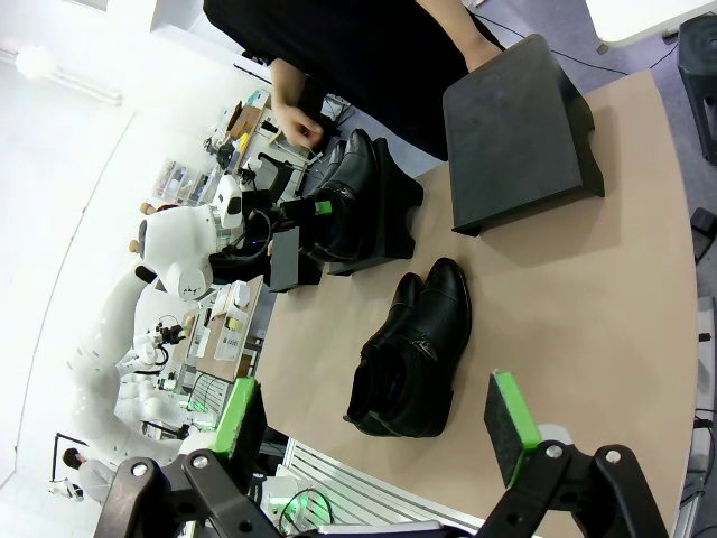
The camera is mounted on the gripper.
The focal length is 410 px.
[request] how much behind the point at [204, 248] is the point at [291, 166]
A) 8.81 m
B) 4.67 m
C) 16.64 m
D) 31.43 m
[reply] B)
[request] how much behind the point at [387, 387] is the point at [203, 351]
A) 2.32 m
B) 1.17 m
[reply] A)
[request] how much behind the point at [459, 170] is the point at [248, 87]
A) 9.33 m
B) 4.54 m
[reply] B)
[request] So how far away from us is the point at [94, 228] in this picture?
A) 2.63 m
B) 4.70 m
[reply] B)
